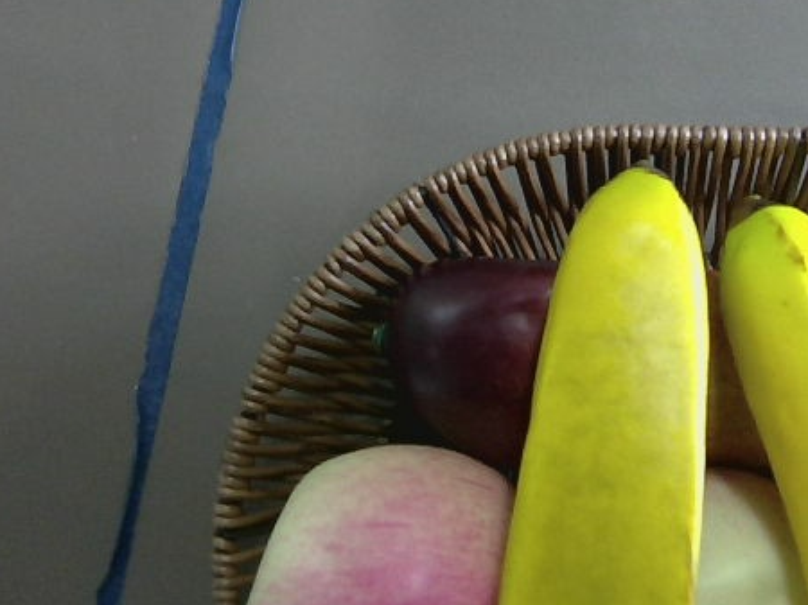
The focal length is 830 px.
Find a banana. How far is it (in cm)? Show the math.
Location: (604, 537)
Edge pixels: (533, 397), (705, 414)
Apparent size = sqrt((705 - 533)**2 + (414 - 397)**2) = 173 px
Actual size ~ 3.6 cm
Distance = focal length * actual size / apparent size = 830 * 3.6 / 173 = 17.3 cm
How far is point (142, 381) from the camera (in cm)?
28.5
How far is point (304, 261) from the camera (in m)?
0.285
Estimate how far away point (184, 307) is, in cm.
28.7
